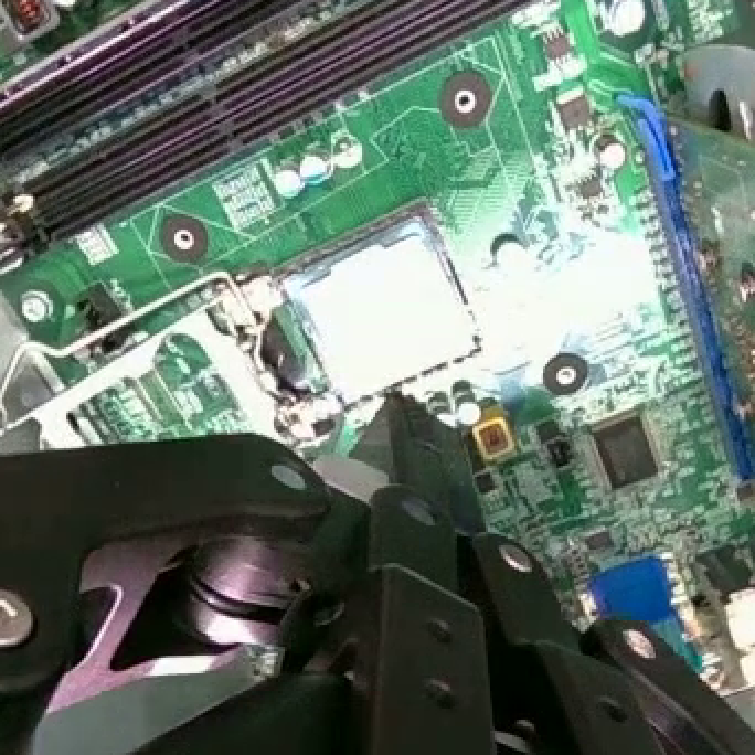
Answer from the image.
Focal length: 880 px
Prompt: For a 0.02 m opening, is the cpu narrow enough? (yes/no)
Response: no

Prompt: How far from the camera would you say the cpu is?
Response: That's 0.222 m.

